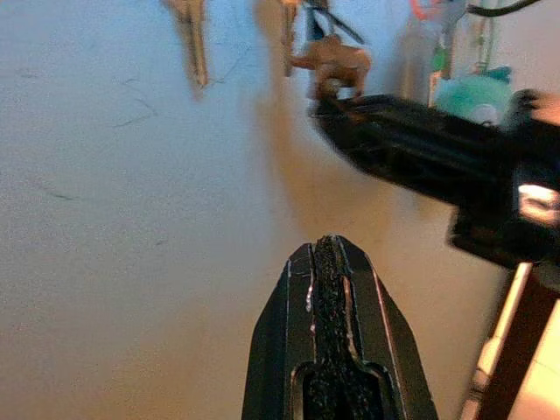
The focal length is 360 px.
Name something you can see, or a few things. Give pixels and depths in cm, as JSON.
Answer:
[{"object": "charm", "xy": [337, 64], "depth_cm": 14.0}]

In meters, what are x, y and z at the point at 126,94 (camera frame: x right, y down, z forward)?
(-0.064, -0.047, 0.145)

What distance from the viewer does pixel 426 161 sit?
0.131 metres

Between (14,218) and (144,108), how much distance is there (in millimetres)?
68

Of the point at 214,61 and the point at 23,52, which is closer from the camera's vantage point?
the point at 23,52

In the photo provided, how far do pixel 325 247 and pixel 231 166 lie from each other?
101 mm

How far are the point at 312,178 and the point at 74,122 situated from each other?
12.2 centimetres

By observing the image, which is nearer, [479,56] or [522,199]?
[522,199]

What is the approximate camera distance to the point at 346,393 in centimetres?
6.3

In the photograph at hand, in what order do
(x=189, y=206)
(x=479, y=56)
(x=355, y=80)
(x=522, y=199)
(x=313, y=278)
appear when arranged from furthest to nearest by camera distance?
(x=479, y=56) > (x=189, y=206) > (x=355, y=80) > (x=522, y=199) > (x=313, y=278)

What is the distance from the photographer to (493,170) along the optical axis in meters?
0.125

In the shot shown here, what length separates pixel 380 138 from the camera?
5.32 inches

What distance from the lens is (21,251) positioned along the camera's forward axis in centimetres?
14.7

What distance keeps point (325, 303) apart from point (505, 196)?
0.267ft

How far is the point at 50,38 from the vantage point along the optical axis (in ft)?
0.415

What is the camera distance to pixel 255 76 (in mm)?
170

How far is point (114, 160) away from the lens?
15.2cm

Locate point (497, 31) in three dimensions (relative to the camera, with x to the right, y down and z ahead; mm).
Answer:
(145, -120, 239)
